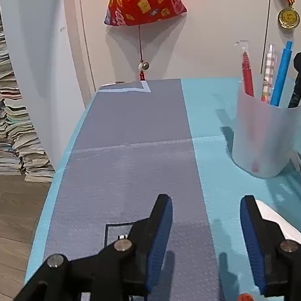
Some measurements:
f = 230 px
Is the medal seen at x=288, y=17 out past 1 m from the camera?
Nope.
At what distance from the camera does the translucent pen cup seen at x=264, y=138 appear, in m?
0.205 m.
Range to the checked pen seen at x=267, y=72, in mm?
218 mm.
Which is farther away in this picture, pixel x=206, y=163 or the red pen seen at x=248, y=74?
Pixel x=206, y=163.
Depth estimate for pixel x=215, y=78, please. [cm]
43.4 cm.
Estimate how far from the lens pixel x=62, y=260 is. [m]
0.075 m.
